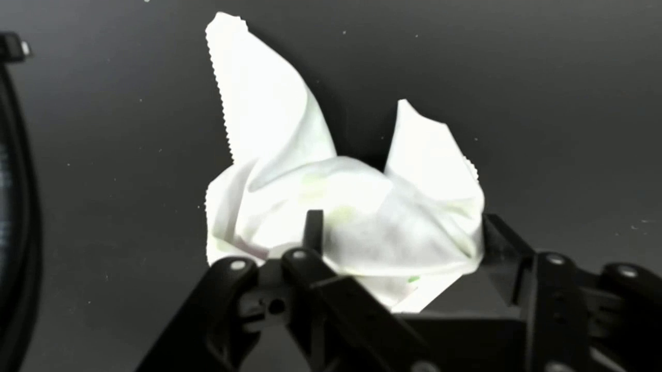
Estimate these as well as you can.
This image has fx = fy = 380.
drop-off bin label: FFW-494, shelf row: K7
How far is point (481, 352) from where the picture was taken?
85 millimeters
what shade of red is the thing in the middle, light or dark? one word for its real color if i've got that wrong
white
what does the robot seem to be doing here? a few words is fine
picking up a crumpled cloth
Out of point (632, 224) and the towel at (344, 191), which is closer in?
The towel at (344, 191)
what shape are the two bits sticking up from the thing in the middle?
they're pointy flaps, kind of like a pair of ears.
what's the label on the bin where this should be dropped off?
the drop-off bin is labeled FFW-494.
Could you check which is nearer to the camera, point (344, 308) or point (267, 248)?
Point (344, 308)
